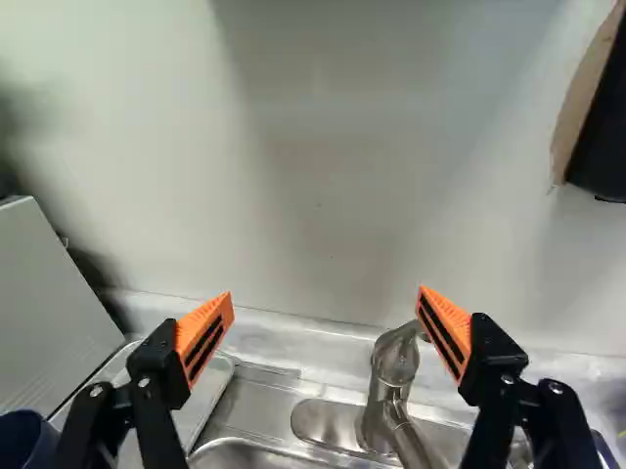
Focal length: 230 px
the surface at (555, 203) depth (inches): 9.3
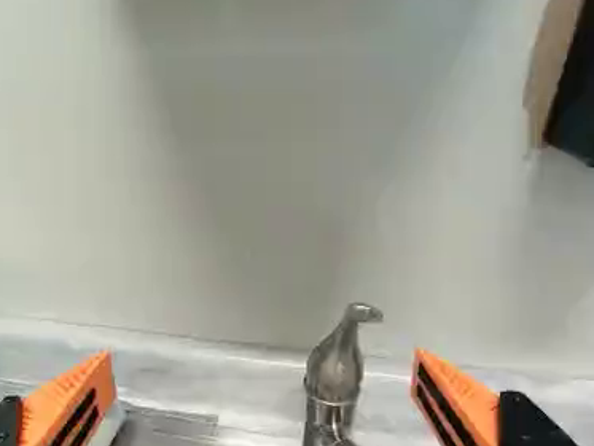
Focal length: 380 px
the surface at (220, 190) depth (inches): 14.5
